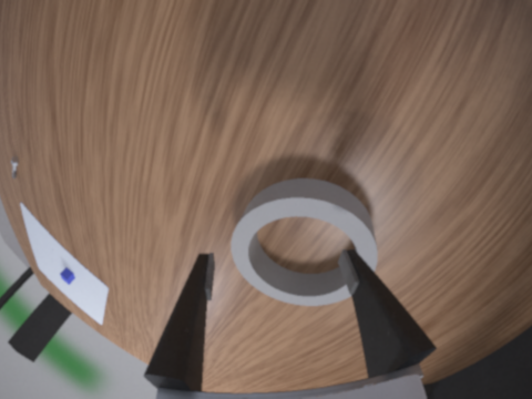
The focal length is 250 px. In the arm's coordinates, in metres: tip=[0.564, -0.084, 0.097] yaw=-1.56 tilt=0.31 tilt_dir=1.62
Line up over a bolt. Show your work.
Bolt: at (14, 167)
Spot straight below the gripper: (296, 196)
Error right in the picture ≈ -0.409 m
Error up in the picture ≈ -0.019 m, ignoring height (the point only appears above the landing spot because of the viewpoint)
Picture right, in the arm's axes = (cos(yaw), sin(yaw)) = (cos(-1.56), sin(-1.56)) = (0.011, -1.000)
Picture up, in the arm's axes = (-sin(yaw), cos(yaw)) = (1.000, 0.011)
Move = error right × picture right + error up × picture up = -0.409 × (0.011, -1.000) + (-0.019) × (1.000, 0.011) = (-0.023, 0.409) m
Target = tip + move = (0.564, -0.084) + (-0.023, 0.409) = (0.541, 0.325) m
Distance to move = √((-0.023)² + 0.409²) = 0.410 m
Already lined up (within 0.02 m)? 0.410 ≥ 0.02, so no
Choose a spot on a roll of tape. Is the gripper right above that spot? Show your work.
Roll of tape: at (306, 204)
Spot straight below the gripper: (296, 196)
Error right in the picture ≈ 0.008 m
Error up in the picture ≈ 0.011 m, ignoring height (the point only appears below the landing spot because of the viewpoint)
Picture right, in the arm's axes = (cos(yaw), sin(yaw)) = (cos(-1.56), sin(-1.56)) = (0.011, -1.000)
Picture up, in the arm's axes = (-sin(yaw), cos(yaw)) = (1.000, 0.011)
Move = error right × picture right + error up × picture up = 0.008 × (0.011, -1.000) + 0.011 × (1.000, 0.011) = (0.011, -0.008) m
Target = tip + move = (0.564, -0.084) + (0.011, -0.008) = (0.575, -0.092) m
Distance to move = √(0.011² + (-0.008)²) = 0.014 m
Lined up (within 0.02 m)? 0.014 < 0.02, so yes
